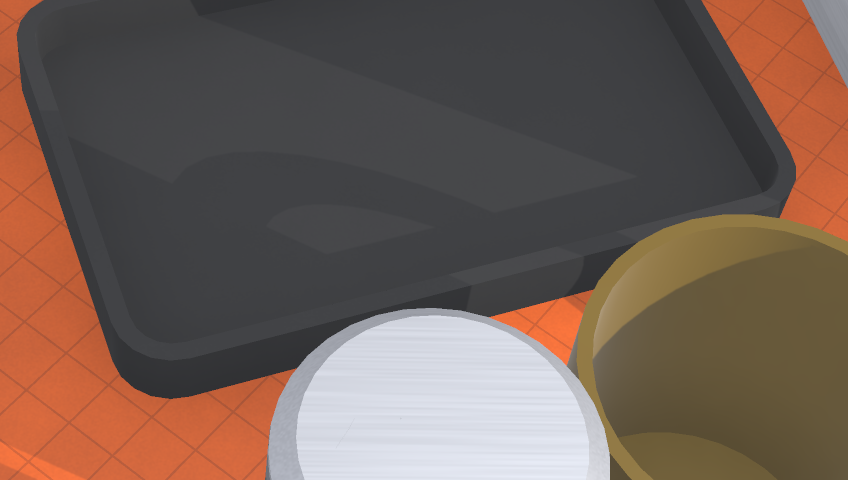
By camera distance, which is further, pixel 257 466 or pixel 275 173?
pixel 275 173

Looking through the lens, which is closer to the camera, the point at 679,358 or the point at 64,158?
the point at 679,358

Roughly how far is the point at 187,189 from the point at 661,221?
0.116 metres

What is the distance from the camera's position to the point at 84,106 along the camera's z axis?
1.626ft

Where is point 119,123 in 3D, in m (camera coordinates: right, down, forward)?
(-0.076, -0.029, 0.494)

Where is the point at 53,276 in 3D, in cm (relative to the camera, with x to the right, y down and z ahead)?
(-8.8, 0.9, 46.9)

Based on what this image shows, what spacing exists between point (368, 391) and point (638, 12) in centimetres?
25.4

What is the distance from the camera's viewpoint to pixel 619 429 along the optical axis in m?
0.452

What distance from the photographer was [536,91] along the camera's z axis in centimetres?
51.4

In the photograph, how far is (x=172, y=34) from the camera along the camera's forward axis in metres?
0.512

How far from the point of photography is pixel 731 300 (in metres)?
0.412

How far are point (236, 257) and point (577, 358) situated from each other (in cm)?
13.0

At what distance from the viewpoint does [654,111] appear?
1.688 ft

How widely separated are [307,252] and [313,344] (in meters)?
0.030

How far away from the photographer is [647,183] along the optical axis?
0.501m

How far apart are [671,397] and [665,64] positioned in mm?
115

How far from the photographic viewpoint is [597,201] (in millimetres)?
496

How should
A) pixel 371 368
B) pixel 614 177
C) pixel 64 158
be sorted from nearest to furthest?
pixel 371 368 < pixel 64 158 < pixel 614 177

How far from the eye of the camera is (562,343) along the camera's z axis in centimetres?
47.4

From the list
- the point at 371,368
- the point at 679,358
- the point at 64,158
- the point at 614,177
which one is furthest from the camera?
the point at 614,177

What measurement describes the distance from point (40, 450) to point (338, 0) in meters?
0.152

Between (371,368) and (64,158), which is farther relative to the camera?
(64,158)

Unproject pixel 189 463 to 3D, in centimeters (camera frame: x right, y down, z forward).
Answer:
(-5.3, 5.0, 44.4)
